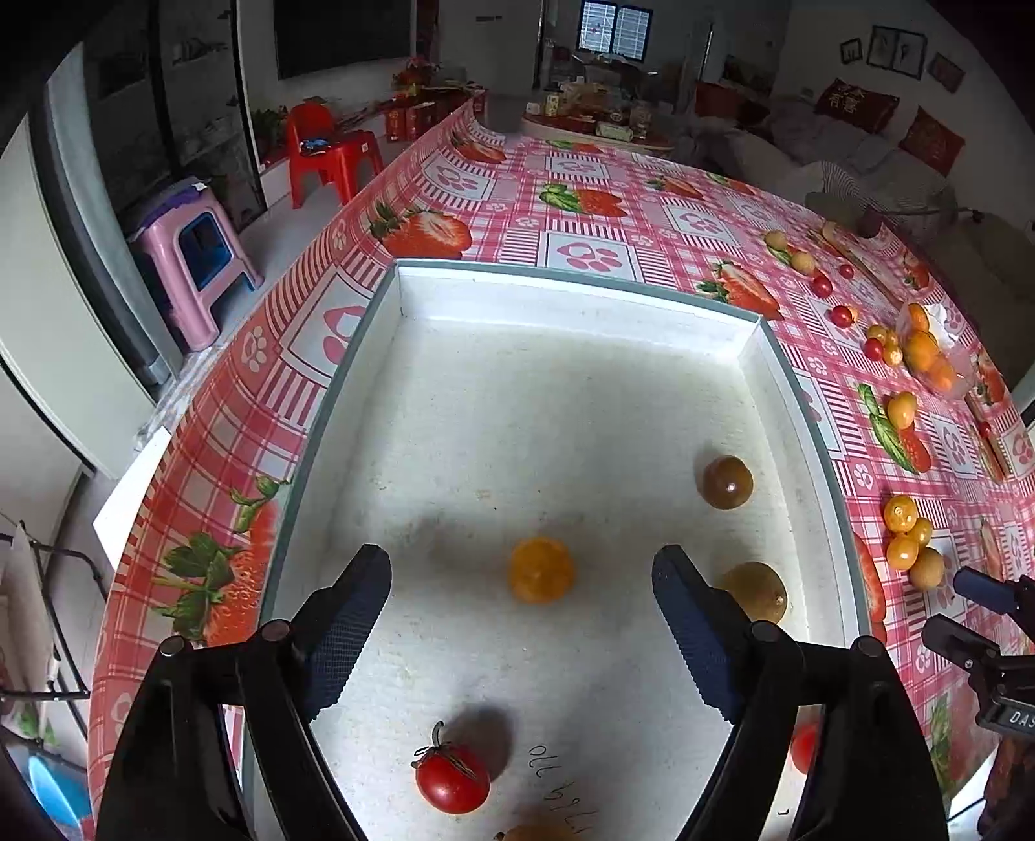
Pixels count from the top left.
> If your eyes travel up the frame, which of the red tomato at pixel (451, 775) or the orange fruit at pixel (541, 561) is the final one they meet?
the orange fruit
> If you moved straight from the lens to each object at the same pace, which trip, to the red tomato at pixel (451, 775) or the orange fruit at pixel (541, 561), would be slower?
the orange fruit
